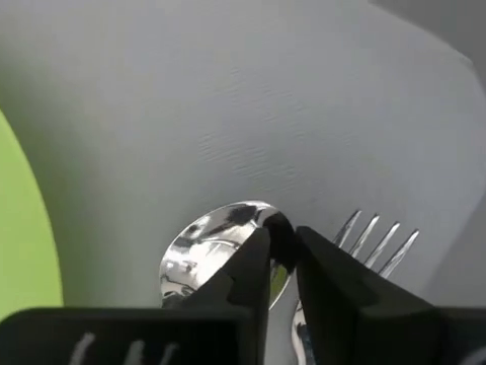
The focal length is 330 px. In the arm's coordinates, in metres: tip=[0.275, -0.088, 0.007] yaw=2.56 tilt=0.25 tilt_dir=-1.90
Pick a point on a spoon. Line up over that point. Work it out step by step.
Spoon: at (213, 237)
Spot straight below the gripper: (278, 231)
Error right in the picture: about -0.024 m
Error up in the picture: about -0.004 m
Picture right, in the arm's axes = (cos(yaw), sin(yaw)) = (cos(2.56), sin(2.56)) = (-0.836, 0.549)
Picture up, in the arm's axes = (-sin(yaw), cos(yaw)) = (-0.549, -0.836)
Move = error right * picture right + error up * picture up = -0.024 * (-0.836, 0.549) + (-0.004) * (-0.549, -0.836) = (0.022, -0.010) m
Goal = tip + move = (0.275, -0.088) + (0.022, -0.010) = (0.297, -0.098) m
Distance to move = sqrt(0.022^2 + (-0.010)^2) = 0.024 m
Lined up to begin with (within 0.02 m)? 0.024 >= 0.02, so no
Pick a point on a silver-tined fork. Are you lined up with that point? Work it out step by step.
Silver-tined fork: at (301, 341)
Spot straight below the gripper: (278, 231)
Error right in the picture: about 0.010 m
Error up in the picture: about -0.045 m
Picture right, in the arm's axes = (cos(yaw), sin(yaw)) = (cos(2.56), sin(2.56)) = (-0.836, 0.549)
Picture up, in the arm's axes = (-sin(yaw), cos(yaw)) = (-0.549, -0.836)
Move = error right * picture right + error up * picture up = 0.010 * (-0.836, 0.549) + (-0.045) * (-0.549, -0.836) = (0.016, 0.043) m
Goal = tip + move = (0.275, -0.088) + (0.016, 0.043) = (0.291, -0.045) m
Distance to move = sqrt(0.016^2 + 0.043^2) = 0.046 m
Lined up (within 0.02 m)? 0.046 >= 0.02, so no
